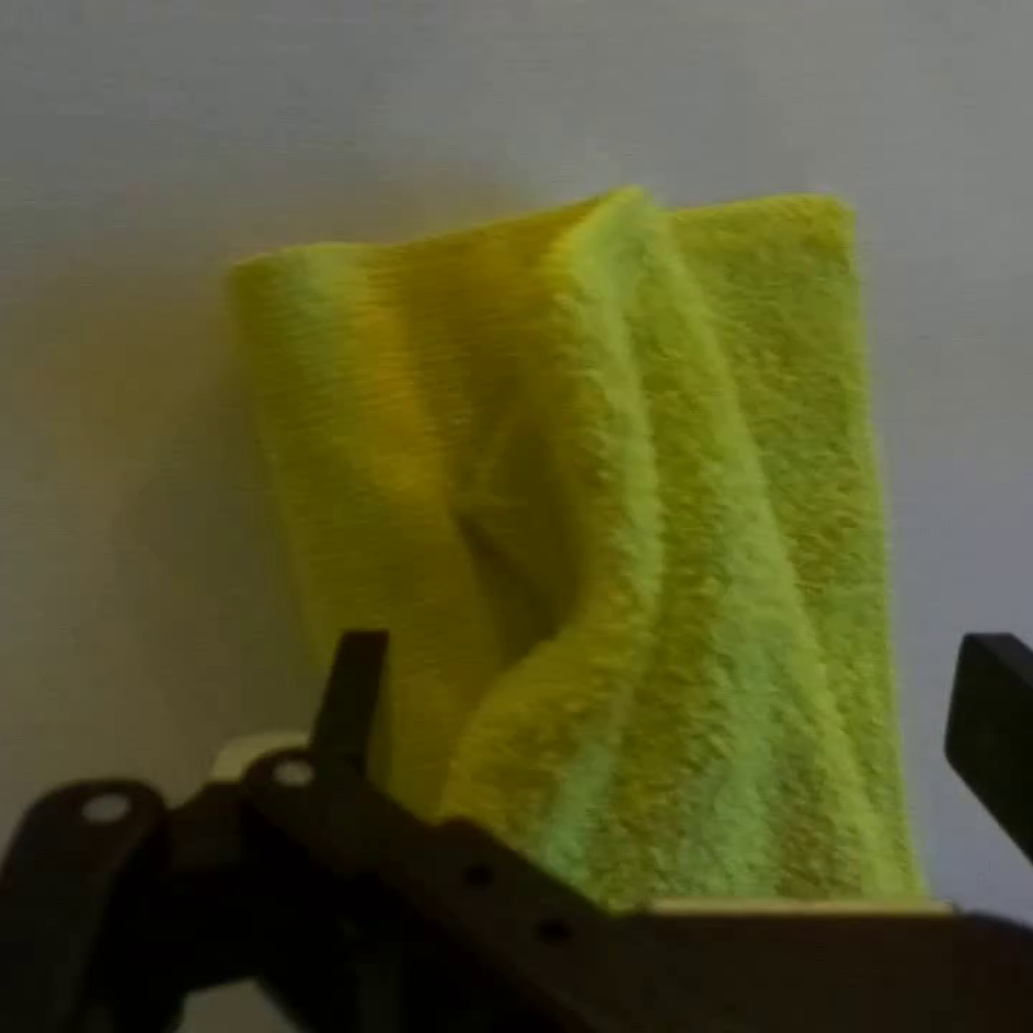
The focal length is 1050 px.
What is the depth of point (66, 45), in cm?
18.9
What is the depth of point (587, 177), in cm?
20.3
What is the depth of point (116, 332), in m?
0.193
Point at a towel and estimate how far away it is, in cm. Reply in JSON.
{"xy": [563, 382], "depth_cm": 16.5}
